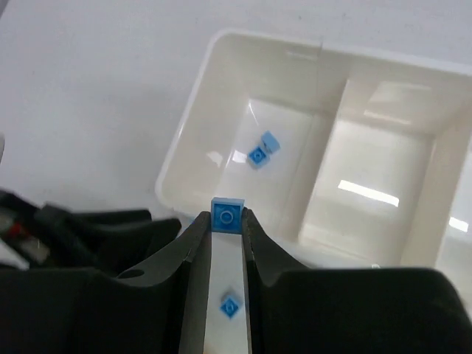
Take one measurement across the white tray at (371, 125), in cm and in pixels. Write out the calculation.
Physical size ~ 14.1 cm
Edges: (309, 261), (363, 49)
Size in the image = sqrt((363 - 309)**2 + (261 - 49)**2) = 219 px
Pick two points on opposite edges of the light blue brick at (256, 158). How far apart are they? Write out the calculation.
Physical size ~ 1.8 cm
Edges: (251, 164), (264, 151)
Size in the image = sqrt((264 - 251)**2 + (164 - 151)**2) = 18 px
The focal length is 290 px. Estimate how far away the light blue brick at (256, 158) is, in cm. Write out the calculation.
Depth = focal length * physical size / size in the image = 290 * 1.8 / 18 = 29.0 cm
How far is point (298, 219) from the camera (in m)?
0.268
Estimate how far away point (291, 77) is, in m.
0.242
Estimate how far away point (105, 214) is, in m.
0.234
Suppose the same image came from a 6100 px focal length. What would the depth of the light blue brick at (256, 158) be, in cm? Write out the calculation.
Depth = focal length * physical size / size in the image = 6100 * 1.8 / 18 = 610.0 cm
